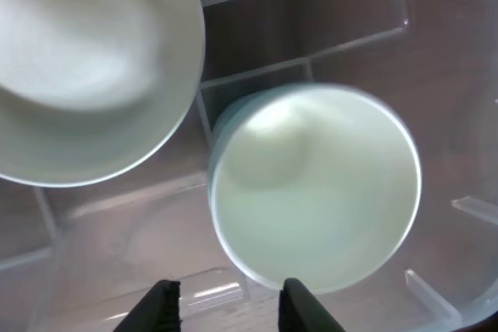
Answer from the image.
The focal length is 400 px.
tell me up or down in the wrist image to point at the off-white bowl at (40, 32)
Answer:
up
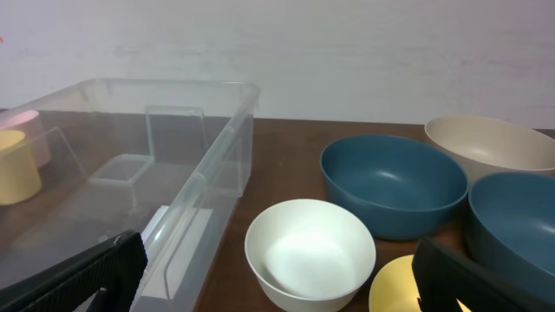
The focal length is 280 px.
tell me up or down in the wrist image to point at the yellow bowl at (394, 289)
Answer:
down
